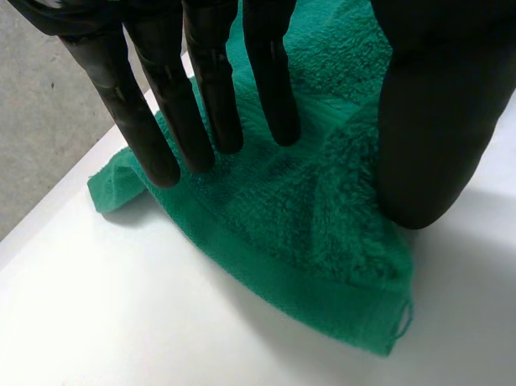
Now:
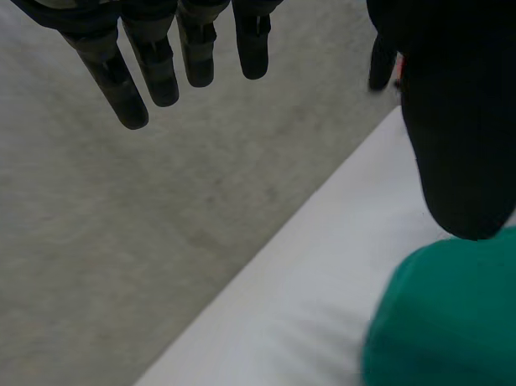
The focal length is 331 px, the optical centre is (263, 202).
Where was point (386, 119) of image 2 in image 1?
out of view
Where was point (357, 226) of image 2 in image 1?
out of view
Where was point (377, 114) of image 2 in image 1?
out of view
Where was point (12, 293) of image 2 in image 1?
out of view
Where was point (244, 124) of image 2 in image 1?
out of view
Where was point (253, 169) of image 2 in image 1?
out of view
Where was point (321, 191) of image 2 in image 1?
out of view
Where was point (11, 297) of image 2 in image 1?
out of view
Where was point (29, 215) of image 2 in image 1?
out of view
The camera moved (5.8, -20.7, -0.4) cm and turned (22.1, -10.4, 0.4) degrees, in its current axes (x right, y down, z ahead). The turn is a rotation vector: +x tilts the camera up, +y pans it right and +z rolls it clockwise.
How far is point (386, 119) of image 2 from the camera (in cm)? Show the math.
Match in image 1: out of view, so can't triangulate
Depth by eye: about 83.9 cm
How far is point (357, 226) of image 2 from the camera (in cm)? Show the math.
Match in image 1: out of view, so can't triangulate
Depth by eye: about 47.9 cm
